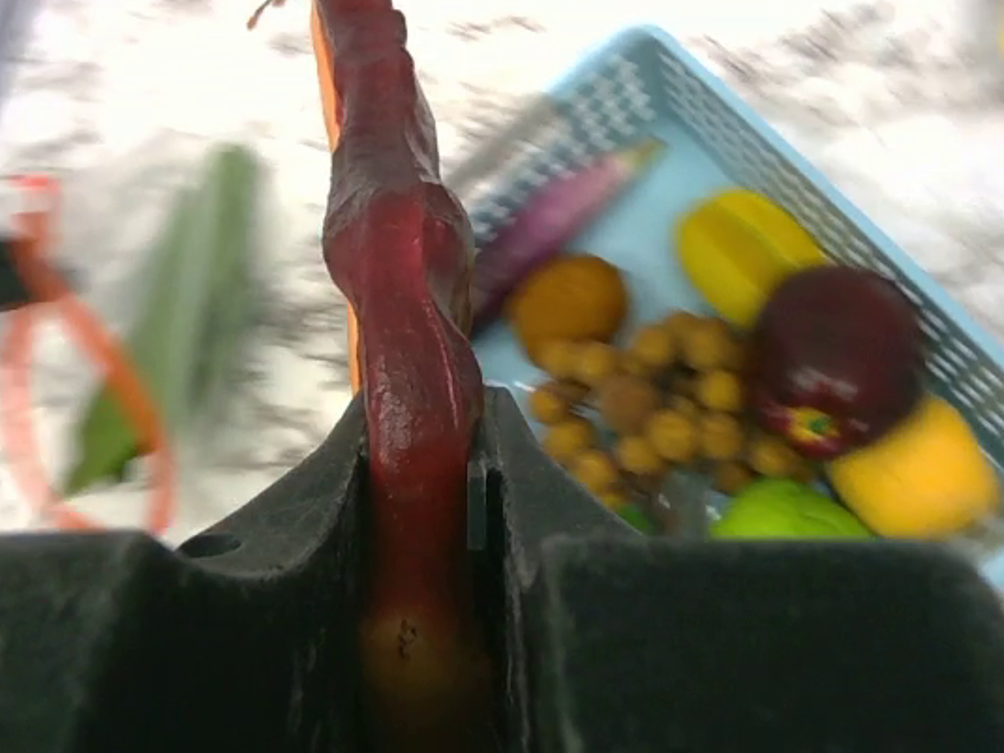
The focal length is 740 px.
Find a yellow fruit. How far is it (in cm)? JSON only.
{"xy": [924, 481], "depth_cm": 30.3}
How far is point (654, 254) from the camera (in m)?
0.430
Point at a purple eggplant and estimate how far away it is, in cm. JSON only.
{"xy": [565, 207], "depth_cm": 42.6}
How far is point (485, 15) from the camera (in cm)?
52.8
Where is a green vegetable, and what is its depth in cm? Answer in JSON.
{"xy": [190, 320], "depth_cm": 51.5}
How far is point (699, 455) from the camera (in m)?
0.334
